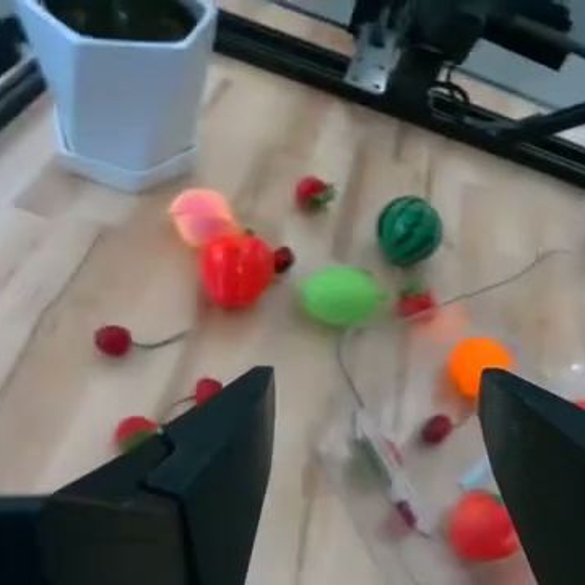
After rotating this photo by 180 degrees, is the strawberry at (314,192) to the right or left of the small red cherry at (111,333)? left
Where would you grab the small red cherry at (111,333), its left or right side, to pull it in toward the middle of the image? right
In image coordinates where y increases downward, which object has the smaller y value: the strawberry at (314,192) or the small red cherry at (111,333)? the strawberry
